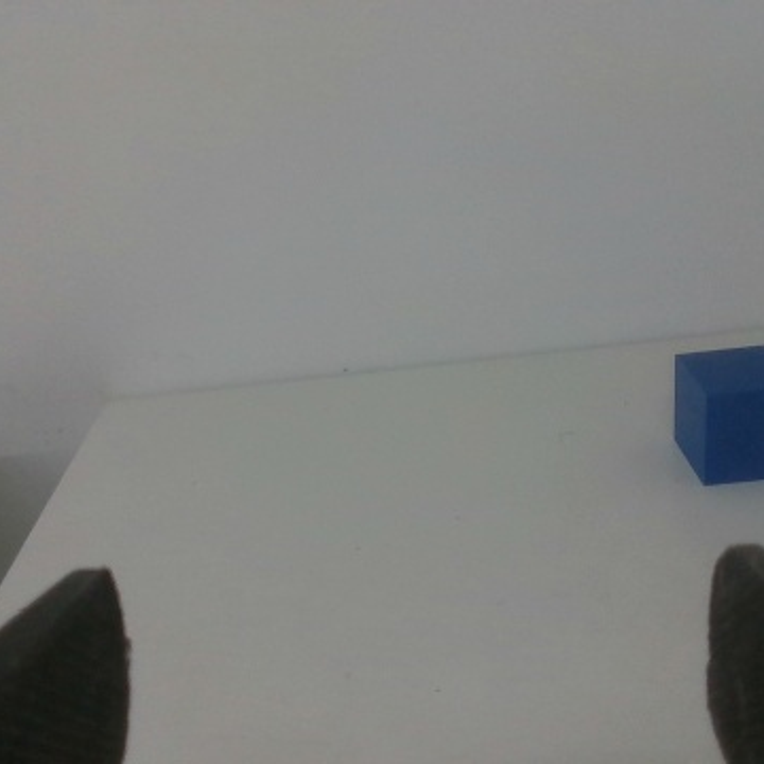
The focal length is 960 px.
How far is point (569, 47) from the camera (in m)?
0.568
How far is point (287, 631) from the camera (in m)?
0.415
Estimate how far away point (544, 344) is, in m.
0.646
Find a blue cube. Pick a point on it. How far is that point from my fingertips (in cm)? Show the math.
Where the fingertips would meet: at (426, 632), depth: about 11.9 cm
Blue cube: at (741, 389), depth: about 45.8 cm
Ahead = object depth - fingertip depth = 45.8 - 11.9 = 33.9 cm
Right of the fingertips: about 16.1 cm
Down from the fingertips: about -2.8 cm
Straight-line distance = sqrt(ahead^2 + right^2 + down^2) = sqrt(33.9^2 + 16.1^2 + (-2.8)^2) = 37.6 cm
